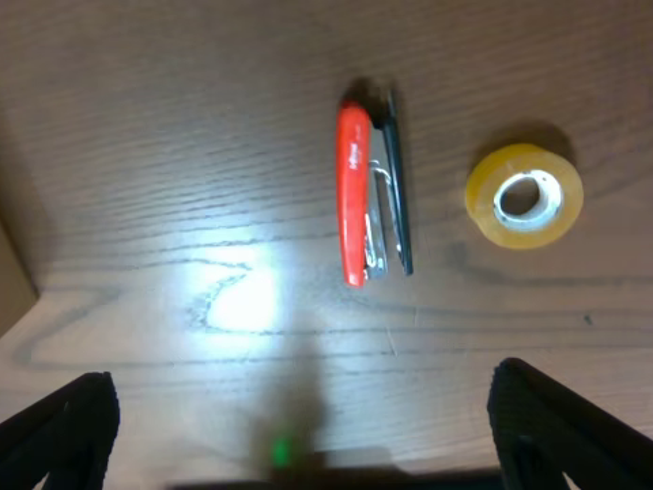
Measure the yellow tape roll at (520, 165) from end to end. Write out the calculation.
Real span: about 5.9 cm
Endpoints: (486, 157), (562, 234)
Span in the image = sqrt((562 - 486)^2 + (234 - 157)^2) = 108 px
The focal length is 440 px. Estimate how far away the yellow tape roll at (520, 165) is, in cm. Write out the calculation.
Distance from the camera = focal length * real span / span in the image = 440 * 5.9 / 108 = 24.0 cm
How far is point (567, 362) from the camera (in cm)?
29.2
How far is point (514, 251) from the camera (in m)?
0.261
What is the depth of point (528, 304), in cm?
27.5
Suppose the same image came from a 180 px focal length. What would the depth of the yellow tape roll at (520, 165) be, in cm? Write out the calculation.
Distance from the camera = focal length * real span / span in the image = 180 * 5.9 / 108 = 9.8 cm
